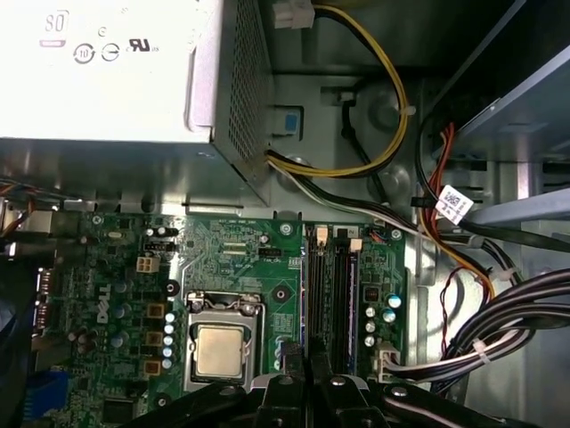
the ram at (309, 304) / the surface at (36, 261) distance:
160 millimetres.
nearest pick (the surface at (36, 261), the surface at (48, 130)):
The surface at (48, 130).
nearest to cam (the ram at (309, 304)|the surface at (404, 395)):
The surface at (404, 395).
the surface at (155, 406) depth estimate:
230 millimetres.
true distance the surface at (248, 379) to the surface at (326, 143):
166 millimetres.
